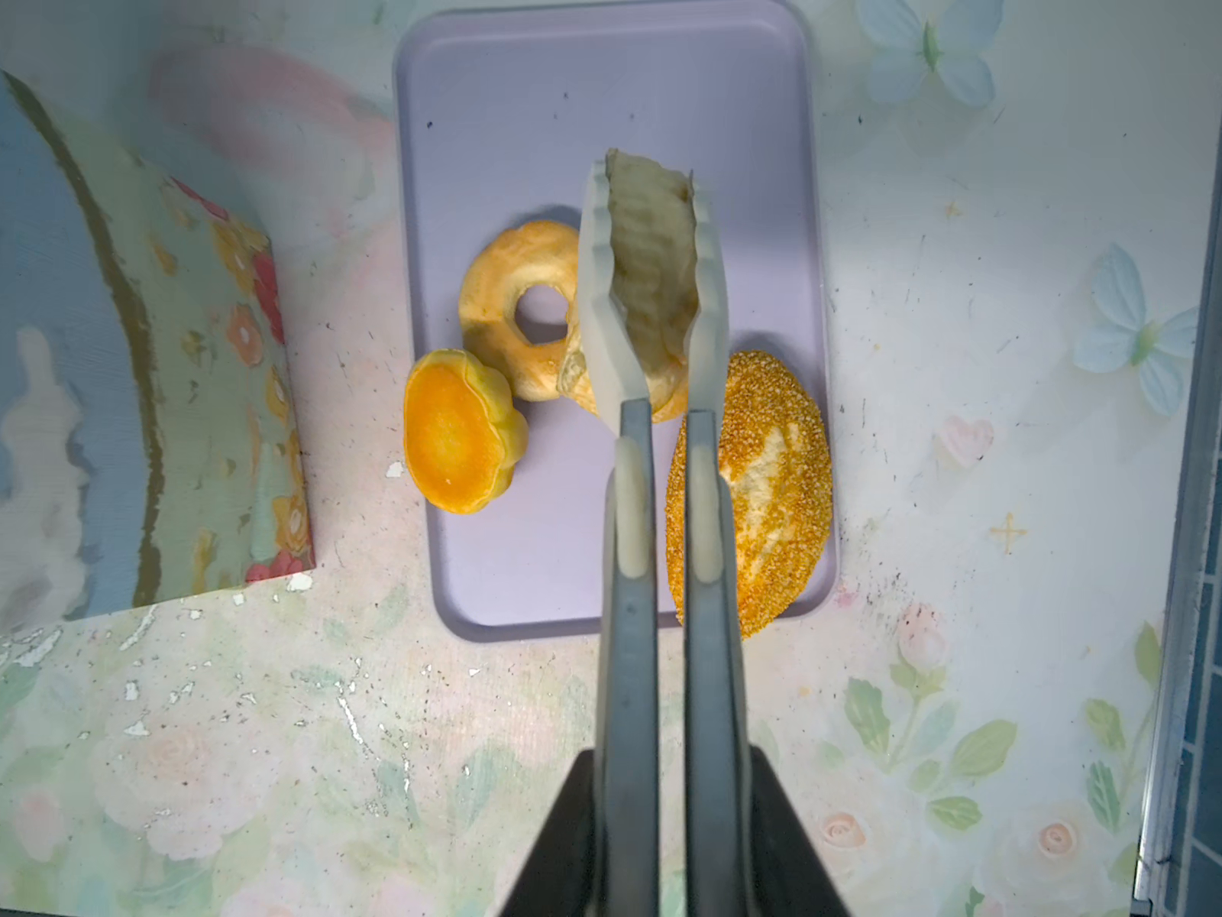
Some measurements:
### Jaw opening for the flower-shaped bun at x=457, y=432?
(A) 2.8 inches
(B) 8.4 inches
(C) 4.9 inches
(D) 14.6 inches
(A)

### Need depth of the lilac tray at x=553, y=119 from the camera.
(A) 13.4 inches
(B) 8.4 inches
(A)

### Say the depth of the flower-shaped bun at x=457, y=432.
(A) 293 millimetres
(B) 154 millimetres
(A)

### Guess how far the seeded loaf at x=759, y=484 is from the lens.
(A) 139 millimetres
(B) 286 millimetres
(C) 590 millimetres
(B)

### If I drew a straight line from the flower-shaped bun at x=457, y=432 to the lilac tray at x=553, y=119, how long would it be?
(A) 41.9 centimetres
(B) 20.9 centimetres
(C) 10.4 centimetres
(B)

